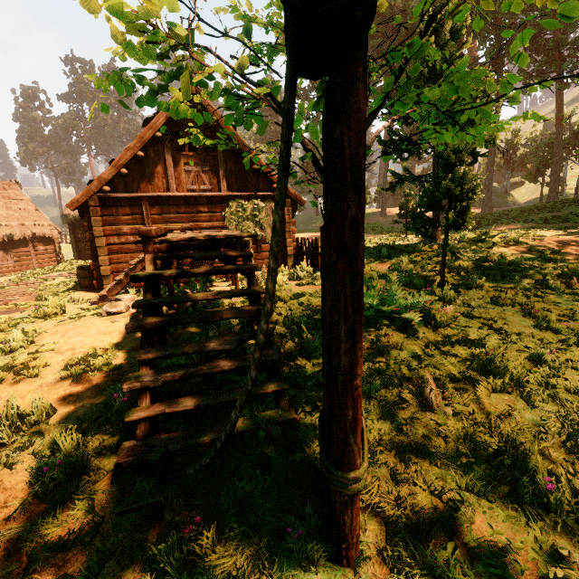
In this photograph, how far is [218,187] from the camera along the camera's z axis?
12656mm

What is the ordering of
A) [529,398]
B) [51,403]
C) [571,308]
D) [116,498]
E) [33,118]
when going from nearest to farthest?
[116,498], [529,398], [51,403], [571,308], [33,118]

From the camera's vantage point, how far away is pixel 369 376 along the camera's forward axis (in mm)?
3645

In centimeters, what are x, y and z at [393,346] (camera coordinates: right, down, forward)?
(149, 81, 416)

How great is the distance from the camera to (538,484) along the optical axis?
7.30 ft

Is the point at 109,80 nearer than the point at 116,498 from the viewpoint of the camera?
Yes

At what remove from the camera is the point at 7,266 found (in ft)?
74.8

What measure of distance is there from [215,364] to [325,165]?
2.56 metres

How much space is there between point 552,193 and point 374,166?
5580 centimetres

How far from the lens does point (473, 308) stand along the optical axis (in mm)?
5824

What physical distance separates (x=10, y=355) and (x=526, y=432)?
772cm

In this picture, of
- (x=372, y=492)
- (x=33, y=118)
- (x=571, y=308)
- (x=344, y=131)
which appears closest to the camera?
(x=344, y=131)

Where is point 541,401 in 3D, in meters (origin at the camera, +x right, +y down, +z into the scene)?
(2.61, 1.16, 2.99)

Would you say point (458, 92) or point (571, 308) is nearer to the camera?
point (458, 92)

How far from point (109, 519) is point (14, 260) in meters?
29.6

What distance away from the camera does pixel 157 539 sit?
6.96ft

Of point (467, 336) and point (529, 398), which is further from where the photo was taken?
point (467, 336)

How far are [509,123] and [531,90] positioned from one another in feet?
2.76

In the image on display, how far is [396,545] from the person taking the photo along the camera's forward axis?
1.95m

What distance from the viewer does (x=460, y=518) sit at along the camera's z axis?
2.05m

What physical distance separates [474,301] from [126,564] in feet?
23.3

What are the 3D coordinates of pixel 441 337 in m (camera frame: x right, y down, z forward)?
(2.36, 0.75, 4.49)

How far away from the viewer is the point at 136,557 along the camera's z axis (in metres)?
2.15
